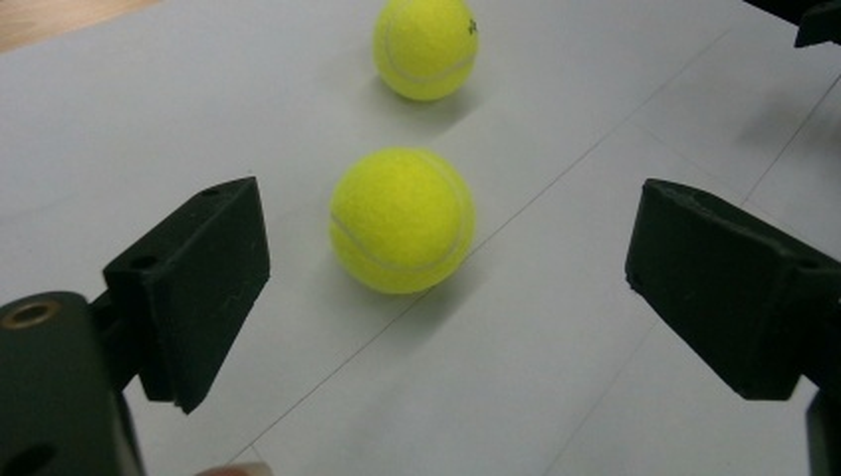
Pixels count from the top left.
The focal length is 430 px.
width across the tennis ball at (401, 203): 2.4 in
